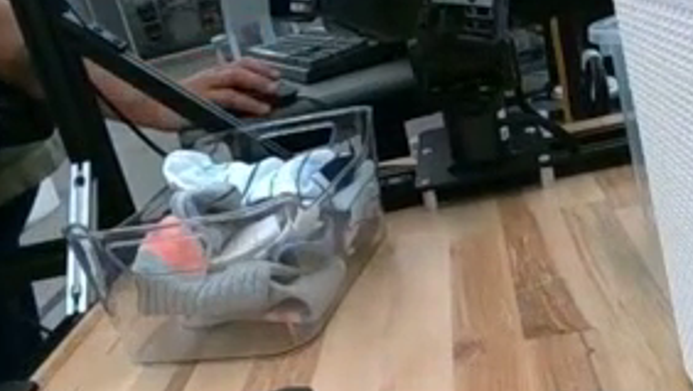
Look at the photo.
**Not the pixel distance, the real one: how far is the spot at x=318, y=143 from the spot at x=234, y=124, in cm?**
9.6 centimetres

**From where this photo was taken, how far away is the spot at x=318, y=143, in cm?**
70.3 centimetres

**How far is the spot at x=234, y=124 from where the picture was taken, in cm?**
75.4 centimetres

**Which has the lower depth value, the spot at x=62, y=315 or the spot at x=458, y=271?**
the spot at x=458, y=271

